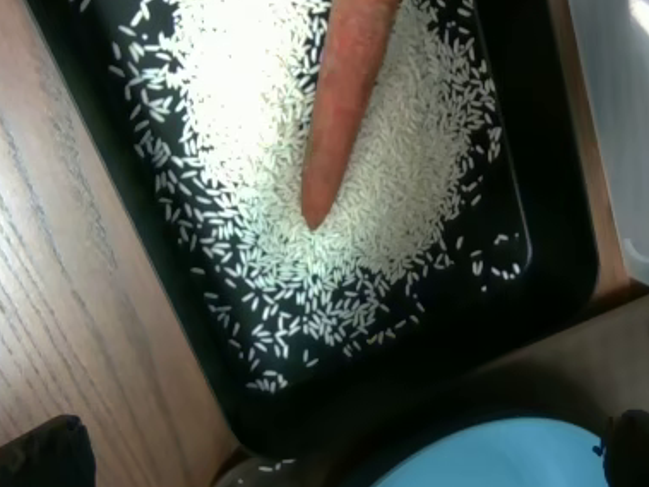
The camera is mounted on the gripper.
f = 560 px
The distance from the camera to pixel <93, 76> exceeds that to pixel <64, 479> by 0.132 metres.
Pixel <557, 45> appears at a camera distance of 0.236 metres.
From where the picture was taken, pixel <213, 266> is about 0.252 metres away.
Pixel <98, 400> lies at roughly 0.256 metres from the camera.
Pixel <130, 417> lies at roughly 0.262 metres from the camera.
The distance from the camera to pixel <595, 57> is 0.268 metres.
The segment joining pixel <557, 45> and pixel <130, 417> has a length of 0.255 metres.
